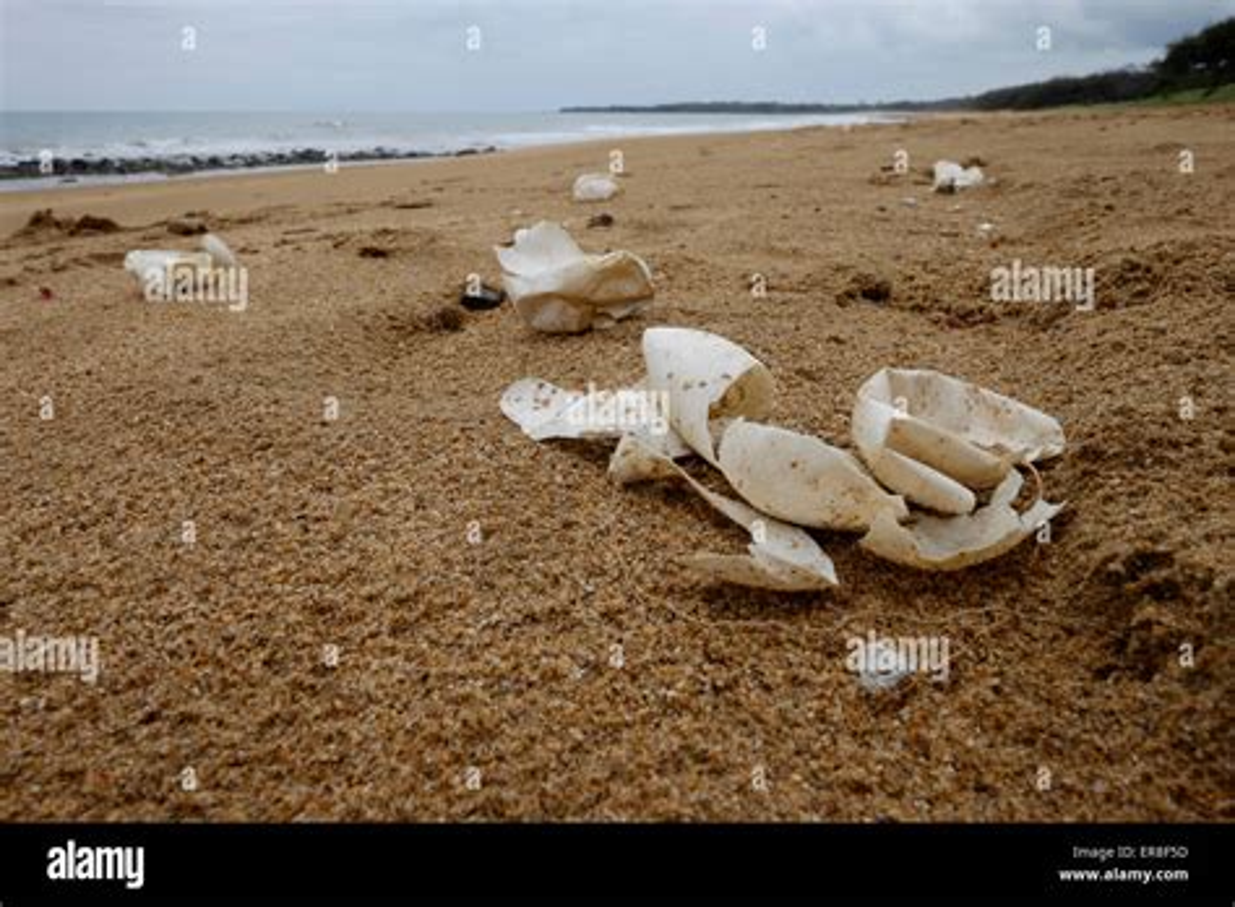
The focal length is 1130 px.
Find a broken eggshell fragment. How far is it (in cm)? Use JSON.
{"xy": [767, 538], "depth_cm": 19.4}
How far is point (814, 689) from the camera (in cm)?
17.1
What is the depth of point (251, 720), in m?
0.169
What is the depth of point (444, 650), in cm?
17.7
